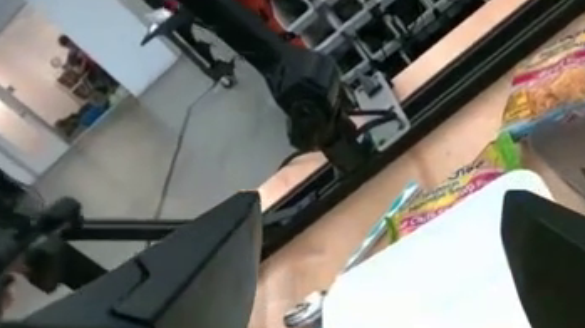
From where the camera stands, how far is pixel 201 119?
4.585 meters

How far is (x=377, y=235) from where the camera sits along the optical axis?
1.897ft

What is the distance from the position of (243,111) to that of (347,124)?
337.9cm

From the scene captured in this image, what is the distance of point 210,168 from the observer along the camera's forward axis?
11.976 ft

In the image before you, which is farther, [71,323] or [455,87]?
[455,87]

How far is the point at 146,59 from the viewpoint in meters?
5.347

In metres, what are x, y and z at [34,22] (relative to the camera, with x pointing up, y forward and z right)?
(1.325, 5.064, -2.393)

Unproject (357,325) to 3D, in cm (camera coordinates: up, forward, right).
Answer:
(-12.5, 42.8, 5.2)

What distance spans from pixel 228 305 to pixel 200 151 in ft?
13.249

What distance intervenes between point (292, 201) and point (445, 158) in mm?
231

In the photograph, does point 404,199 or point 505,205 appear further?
point 404,199

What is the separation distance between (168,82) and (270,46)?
16.468ft

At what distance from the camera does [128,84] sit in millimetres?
5388

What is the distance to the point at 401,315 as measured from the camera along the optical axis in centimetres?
43.8

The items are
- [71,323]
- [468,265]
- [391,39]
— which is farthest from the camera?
[391,39]

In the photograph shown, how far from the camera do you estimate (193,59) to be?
4.634m

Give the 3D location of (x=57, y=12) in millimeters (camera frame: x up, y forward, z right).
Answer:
(1423, 5067, -2184)

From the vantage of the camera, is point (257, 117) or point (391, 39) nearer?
point (391, 39)

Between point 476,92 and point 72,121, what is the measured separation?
207.56 inches

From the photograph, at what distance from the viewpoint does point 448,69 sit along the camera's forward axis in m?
0.669

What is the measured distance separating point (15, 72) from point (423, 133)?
5330mm

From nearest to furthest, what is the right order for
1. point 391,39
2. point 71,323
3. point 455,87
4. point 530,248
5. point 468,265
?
point 71,323, point 530,248, point 468,265, point 455,87, point 391,39

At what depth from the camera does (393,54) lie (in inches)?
89.18
